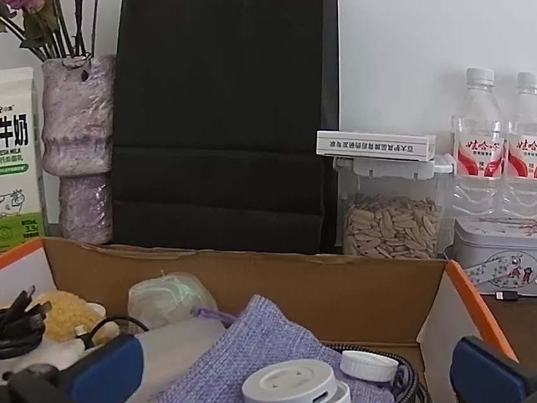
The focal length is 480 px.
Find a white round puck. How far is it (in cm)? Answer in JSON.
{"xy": [293, 387], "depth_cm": 18.5}
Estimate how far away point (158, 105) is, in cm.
50.1
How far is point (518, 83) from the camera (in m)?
0.491
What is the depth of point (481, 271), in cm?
43.5
